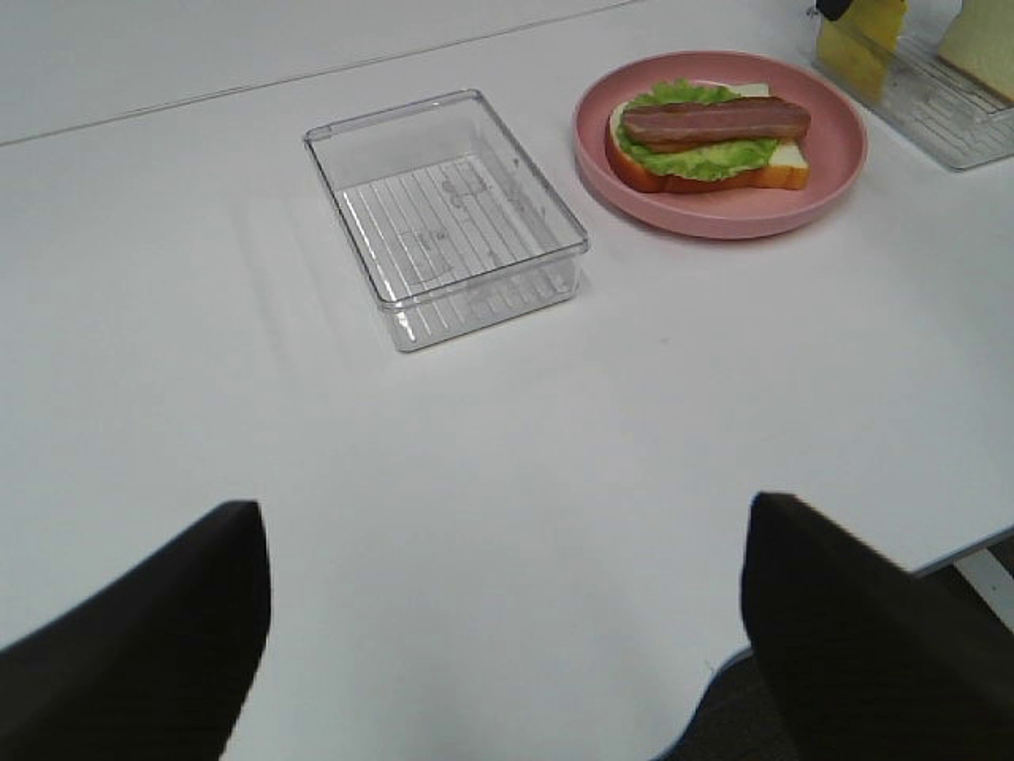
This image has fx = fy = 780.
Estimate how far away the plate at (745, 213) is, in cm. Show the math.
Physical size ≈ 20.3 cm
Edges: (575, 145), (865, 145)
Apparent size = 865 - 575 = 290 px
Depth = focal length × physical size / apparent size = 780 × 20.3 / 290 = 54.6 cm
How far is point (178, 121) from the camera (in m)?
0.646
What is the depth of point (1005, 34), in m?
0.613
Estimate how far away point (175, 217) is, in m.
0.565
